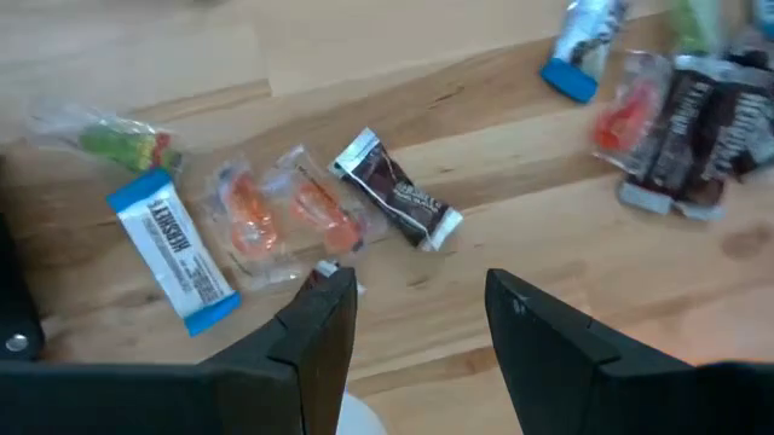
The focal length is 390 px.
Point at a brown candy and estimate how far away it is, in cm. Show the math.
Position in the image: (399, 198)
Edges: (347, 146), (445, 239)
Apparent size = √((445 − 347)² + (239 − 146)²) = 135 px
Real size ≈ 7.7 cm
Distance = focal length × real size / apparent size = 390 × 7.7 / 135 = 22.2 cm
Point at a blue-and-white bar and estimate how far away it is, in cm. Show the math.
Position in the image: (175, 247)
Edges: (134, 180), (220, 320)
Apparent size = √((220 − 134)² + (320 − 180)²) = 164 px
Real size ≈ 9.1 cm
Distance = focal length × real size / apparent size = 390 × 9.1 / 164 = 21.6 cm
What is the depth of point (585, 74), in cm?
22.5
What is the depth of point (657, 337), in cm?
25.6
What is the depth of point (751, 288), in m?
0.255
